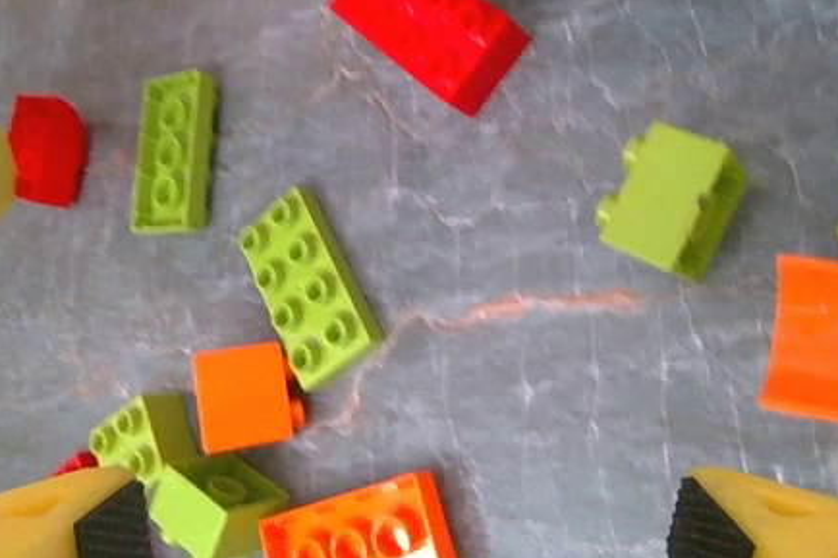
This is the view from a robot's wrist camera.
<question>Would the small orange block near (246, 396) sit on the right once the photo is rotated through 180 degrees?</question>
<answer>yes</answer>
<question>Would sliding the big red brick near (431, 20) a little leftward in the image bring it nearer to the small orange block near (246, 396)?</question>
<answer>yes</answer>
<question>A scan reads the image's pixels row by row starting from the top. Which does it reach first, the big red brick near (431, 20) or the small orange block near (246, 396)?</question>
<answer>the big red brick</answer>
